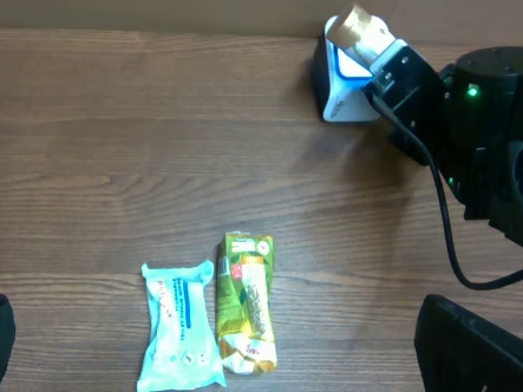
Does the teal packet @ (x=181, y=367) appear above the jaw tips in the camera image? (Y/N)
N
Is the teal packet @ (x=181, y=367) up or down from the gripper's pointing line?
down
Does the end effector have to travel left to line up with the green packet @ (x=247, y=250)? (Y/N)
N
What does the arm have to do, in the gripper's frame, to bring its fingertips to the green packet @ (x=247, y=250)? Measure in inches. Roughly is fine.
2 inches to the right / 7 inches down / 10 inches forward
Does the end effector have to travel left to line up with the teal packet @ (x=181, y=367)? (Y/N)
Y
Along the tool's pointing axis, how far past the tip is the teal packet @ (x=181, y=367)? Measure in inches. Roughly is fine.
7 inches
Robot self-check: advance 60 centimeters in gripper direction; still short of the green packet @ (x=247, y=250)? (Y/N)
N
